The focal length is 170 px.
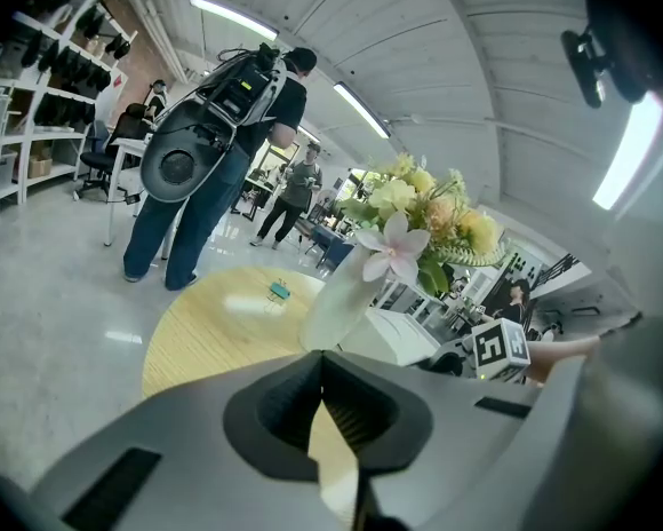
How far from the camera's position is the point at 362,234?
0.577 feet

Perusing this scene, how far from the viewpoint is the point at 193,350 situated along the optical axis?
0.147 meters

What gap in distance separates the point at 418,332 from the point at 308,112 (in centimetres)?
490.8

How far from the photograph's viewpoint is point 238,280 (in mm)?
310

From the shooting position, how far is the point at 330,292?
0.234 metres

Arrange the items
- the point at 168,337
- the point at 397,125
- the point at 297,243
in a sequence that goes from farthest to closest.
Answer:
1. the point at 297,243
2. the point at 397,125
3. the point at 168,337

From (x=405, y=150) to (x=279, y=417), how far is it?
162.56 inches

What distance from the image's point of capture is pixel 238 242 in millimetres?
2134

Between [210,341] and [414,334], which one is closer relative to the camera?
[210,341]

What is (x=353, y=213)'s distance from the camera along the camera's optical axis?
0.708 feet

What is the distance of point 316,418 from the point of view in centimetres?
16.4

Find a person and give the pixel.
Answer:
(201, 192)

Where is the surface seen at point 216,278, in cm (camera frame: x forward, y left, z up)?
(27.6, 21.0, -2.4)

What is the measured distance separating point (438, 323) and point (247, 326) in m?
4.117

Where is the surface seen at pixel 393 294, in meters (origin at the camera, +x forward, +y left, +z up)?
(3.075, -1.147, -0.533)

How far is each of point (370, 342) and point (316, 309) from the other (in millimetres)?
108

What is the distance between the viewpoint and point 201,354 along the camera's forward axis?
0.151 metres

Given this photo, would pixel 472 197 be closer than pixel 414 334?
No
